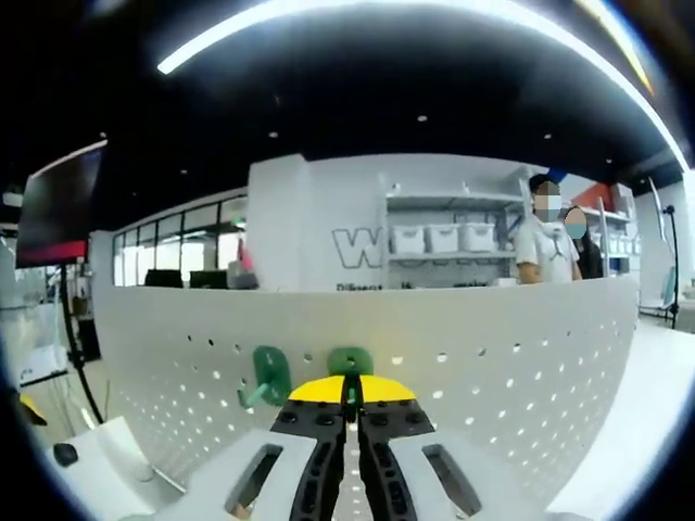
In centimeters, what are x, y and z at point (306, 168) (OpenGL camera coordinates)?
(-59.0, 130.7, -277.2)

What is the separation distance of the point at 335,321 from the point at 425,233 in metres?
2.015

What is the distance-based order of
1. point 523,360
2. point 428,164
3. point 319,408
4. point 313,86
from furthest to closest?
point 428,164, point 313,86, point 523,360, point 319,408

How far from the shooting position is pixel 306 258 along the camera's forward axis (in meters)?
2.748

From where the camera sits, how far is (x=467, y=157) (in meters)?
2.463

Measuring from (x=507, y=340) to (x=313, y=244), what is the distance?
2.737 m

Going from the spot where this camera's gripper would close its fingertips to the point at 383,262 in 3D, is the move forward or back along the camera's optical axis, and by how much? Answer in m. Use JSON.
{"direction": "forward", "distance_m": 1.842}

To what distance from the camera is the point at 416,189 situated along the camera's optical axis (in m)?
2.577

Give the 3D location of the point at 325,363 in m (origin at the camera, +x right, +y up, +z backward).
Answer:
(-0.016, -0.055, -0.126)

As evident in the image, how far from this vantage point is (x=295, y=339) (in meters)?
0.128

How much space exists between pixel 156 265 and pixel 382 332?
18.457 feet

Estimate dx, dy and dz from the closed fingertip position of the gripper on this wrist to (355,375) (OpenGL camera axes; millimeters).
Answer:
(-9, -4, 10)

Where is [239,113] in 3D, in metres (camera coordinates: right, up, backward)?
(-1.231, 1.703, -1.874)

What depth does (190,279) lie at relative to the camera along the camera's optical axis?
3.192 meters

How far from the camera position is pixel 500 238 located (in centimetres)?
236.6

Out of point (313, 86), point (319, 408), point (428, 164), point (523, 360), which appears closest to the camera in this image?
point (319, 408)

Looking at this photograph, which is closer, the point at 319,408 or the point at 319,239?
the point at 319,408

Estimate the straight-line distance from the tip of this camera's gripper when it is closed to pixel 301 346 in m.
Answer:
0.042

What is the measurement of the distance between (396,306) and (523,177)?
9.205 feet

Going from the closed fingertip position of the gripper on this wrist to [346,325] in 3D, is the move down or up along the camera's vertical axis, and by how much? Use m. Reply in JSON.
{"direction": "up", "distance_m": 0.024}

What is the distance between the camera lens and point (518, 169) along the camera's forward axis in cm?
196.9

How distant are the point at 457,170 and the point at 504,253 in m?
1.282

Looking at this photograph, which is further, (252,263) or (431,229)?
(252,263)

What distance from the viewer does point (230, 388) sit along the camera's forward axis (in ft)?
0.445

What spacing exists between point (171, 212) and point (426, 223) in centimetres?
479.1

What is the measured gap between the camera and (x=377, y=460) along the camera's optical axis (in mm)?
47
